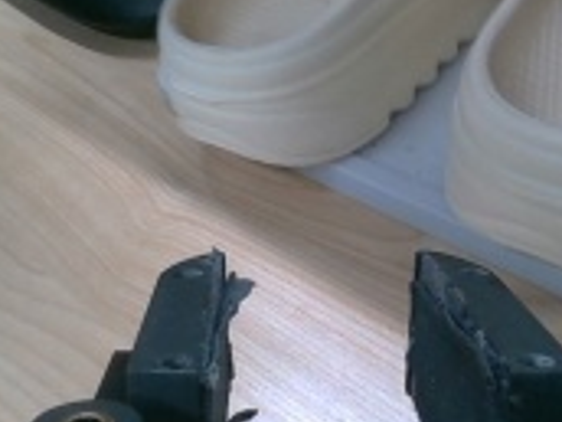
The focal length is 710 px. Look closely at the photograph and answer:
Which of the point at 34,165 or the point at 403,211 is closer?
the point at 403,211

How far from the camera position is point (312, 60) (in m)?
0.23

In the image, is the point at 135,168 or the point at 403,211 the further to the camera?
the point at 135,168

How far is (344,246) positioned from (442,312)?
0.15m

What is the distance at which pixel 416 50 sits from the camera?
0.26m

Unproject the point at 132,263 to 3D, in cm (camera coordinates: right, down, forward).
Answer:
(-5.6, 2.0, 26.4)

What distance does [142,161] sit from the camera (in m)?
0.30

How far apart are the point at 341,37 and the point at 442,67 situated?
71 millimetres

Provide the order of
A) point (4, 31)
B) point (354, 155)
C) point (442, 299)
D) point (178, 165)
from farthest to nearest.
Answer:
point (4, 31)
point (178, 165)
point (354, 155)
point (442, 299)

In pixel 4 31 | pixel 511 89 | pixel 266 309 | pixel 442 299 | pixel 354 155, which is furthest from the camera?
pixel 4 31

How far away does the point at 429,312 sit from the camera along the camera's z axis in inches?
4.08

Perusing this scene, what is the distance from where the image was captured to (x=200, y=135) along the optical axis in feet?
0.85

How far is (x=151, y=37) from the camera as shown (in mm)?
359

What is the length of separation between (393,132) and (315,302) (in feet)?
0.24

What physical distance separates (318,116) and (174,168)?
0.08 meters

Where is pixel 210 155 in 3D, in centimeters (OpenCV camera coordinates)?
(-2.9, -2.2, 29.5)

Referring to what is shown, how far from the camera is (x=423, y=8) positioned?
254mm

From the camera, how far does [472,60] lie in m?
0.20

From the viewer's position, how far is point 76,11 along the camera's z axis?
0.37 metres

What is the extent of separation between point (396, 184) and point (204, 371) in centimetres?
18.1

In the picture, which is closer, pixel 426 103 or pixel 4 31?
pixel 426 103

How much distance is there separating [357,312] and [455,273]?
0.13m

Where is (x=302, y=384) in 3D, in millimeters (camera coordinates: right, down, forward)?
(7, 54, 216)
